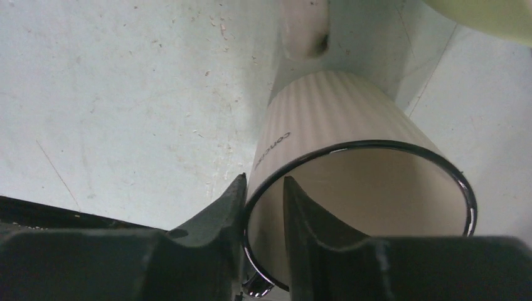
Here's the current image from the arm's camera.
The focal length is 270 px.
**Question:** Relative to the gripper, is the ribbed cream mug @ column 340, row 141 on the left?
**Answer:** No

